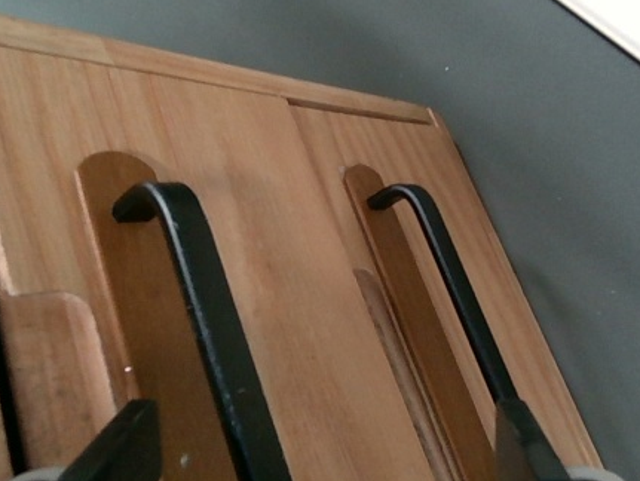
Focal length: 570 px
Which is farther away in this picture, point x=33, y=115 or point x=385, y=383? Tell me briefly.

point x=385, y=383

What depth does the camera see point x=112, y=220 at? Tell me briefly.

That's 0.193 m.

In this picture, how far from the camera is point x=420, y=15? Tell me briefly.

I'd estimate 0.425 m.

